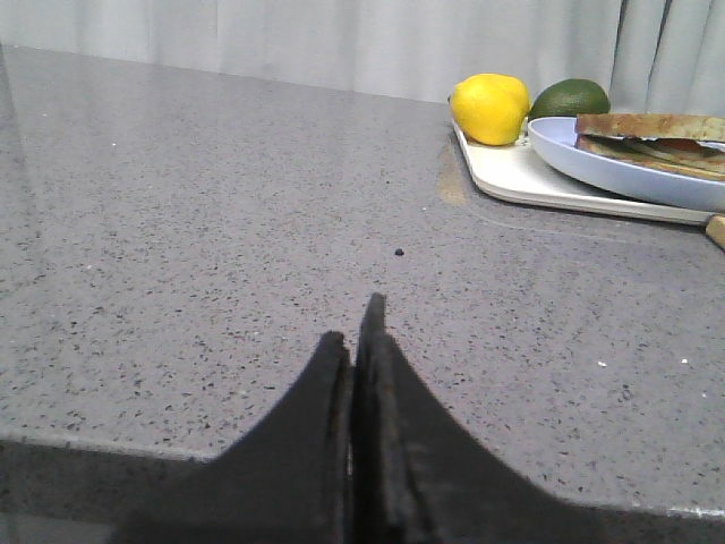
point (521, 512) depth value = 61 millimetres
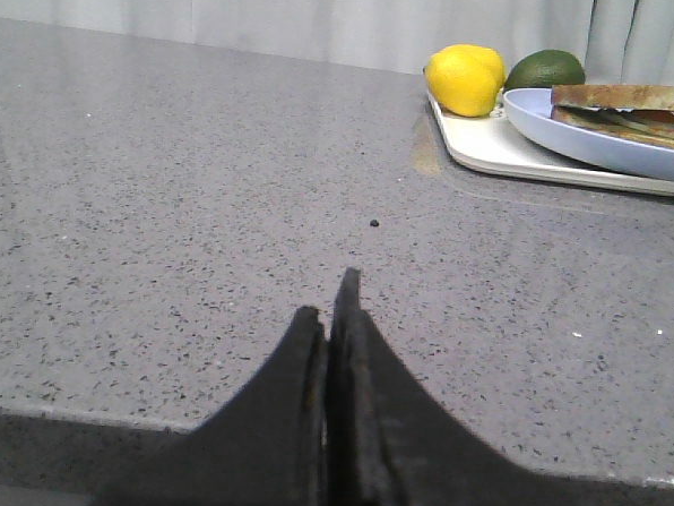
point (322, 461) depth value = 102 millimetres
